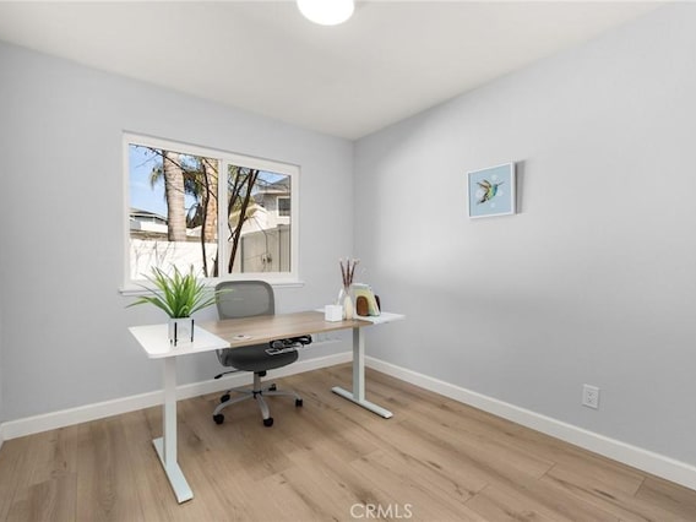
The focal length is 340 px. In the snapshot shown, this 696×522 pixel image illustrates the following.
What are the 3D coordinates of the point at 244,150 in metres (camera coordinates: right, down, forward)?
(-0.96, -1.03, 3.24)

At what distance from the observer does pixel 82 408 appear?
2.50m

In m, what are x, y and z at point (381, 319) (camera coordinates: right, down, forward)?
(0.26, 0.44, 2.57)

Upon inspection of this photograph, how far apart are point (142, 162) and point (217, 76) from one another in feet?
3.02

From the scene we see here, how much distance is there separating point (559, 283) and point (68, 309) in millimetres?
3343

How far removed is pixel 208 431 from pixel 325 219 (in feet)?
7.44

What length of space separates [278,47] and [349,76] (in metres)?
0.58

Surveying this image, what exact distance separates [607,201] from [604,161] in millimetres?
245

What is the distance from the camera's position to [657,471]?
1796 mm

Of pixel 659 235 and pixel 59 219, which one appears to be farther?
pixel 59 219

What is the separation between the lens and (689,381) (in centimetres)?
172

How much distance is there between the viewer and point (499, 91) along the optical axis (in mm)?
2564

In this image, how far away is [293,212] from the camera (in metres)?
3.64

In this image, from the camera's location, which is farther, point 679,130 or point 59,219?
point 59,219

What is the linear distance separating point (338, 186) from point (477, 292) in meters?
1.98

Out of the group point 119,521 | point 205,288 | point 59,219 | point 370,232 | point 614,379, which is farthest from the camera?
point 370,232

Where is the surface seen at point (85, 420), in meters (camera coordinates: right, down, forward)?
(-1.85, 1.13, 2.50)

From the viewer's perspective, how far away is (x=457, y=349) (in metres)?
2.85

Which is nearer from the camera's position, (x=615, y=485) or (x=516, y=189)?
(x=615, y=485)

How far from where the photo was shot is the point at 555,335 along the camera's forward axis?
224 centimetres

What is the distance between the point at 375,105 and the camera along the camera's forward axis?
122 inches

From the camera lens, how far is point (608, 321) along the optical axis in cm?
200

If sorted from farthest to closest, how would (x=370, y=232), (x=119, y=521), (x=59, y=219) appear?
(x=370, y=232) → (x=59, y=219) → (x=119, y=521)
